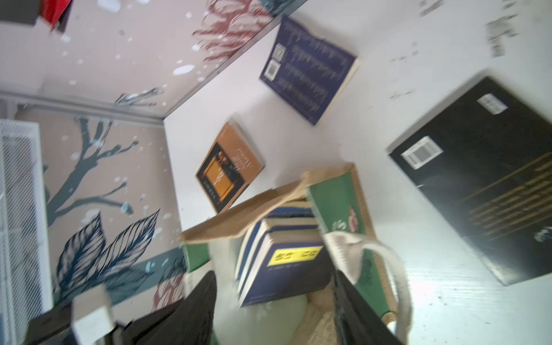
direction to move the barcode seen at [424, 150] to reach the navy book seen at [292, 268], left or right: left
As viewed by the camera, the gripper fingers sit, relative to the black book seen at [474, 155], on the left.
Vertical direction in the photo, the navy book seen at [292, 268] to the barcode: up.
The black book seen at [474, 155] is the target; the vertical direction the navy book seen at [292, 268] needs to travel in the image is up.
